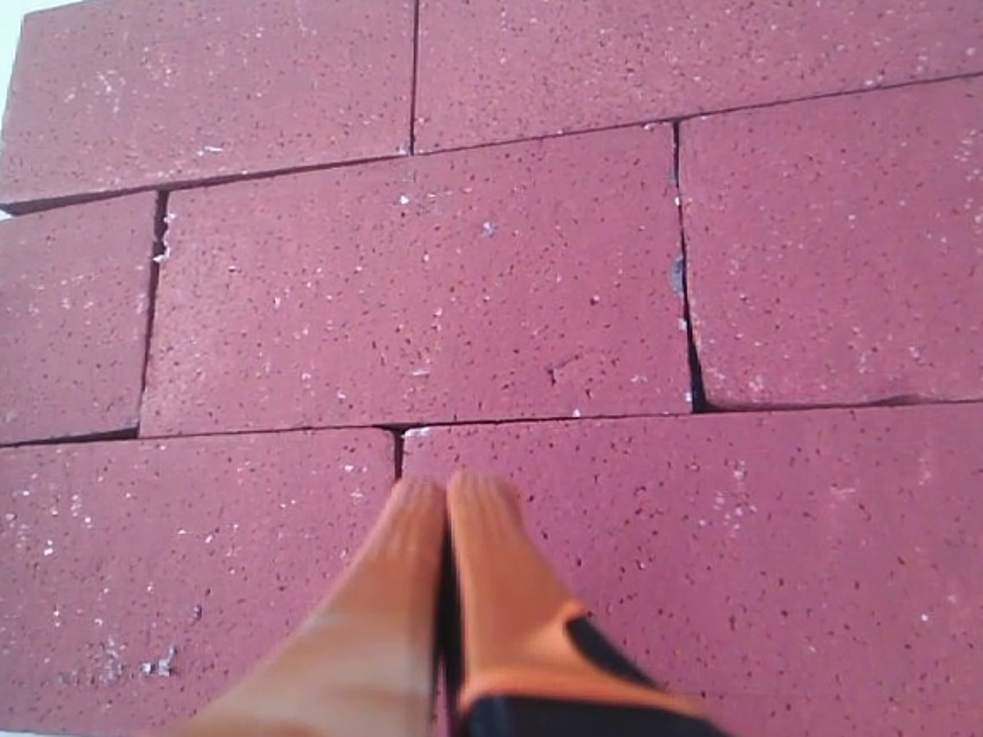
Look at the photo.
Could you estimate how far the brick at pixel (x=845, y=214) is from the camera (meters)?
approx. 0.307 meters
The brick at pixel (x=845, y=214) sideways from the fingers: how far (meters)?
right by 0.144 meters
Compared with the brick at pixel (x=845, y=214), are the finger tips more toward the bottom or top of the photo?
bottom
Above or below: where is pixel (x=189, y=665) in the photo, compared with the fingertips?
below
